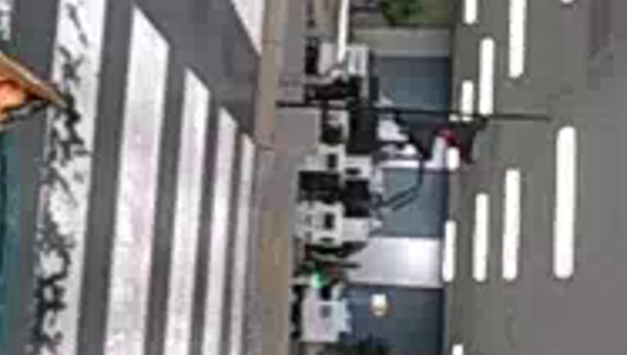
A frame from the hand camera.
between the surface at (410, 82) and the surface at (554, 349) which is further from camera
(a) the surface at (410, 82) (b) the surface at (554, 349)
a
How much further from the camera does the surface at (424, 51) appear to be than the surface at (226, 55)?
(a) 4.5 meters (b) 9.9 meters
b
Am I right that the surface at (149, 349) is closer to the camera than the surface at (21, 8), or not?
(a) Yes (b) No
b
the depth at the surface at (407, 286)?
(a) 14.7 meters (b) 29.4 meters
a
dist the surface at (410, 82) to the surface at (424, 51)?
(a) 0.7 meters (b) 0.4 meters (c) 1.1 meters
a
